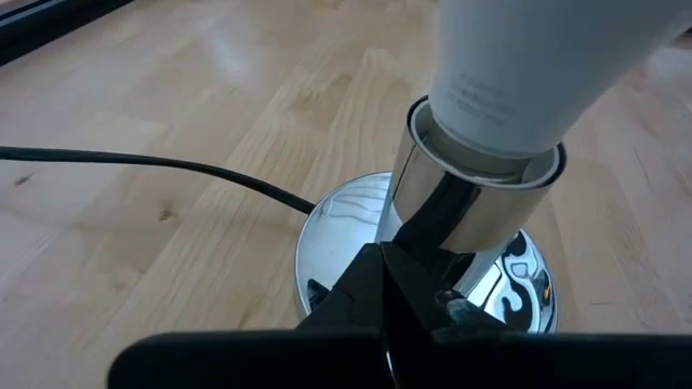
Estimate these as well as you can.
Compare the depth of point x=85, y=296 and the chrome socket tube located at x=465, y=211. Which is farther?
Point x=85, y=296
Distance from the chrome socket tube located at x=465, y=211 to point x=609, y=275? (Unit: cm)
12 cm
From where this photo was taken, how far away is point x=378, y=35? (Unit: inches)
12 in
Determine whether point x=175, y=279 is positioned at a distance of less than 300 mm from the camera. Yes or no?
Yes
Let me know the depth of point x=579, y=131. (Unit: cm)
24 cm
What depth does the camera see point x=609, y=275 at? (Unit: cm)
16 cm
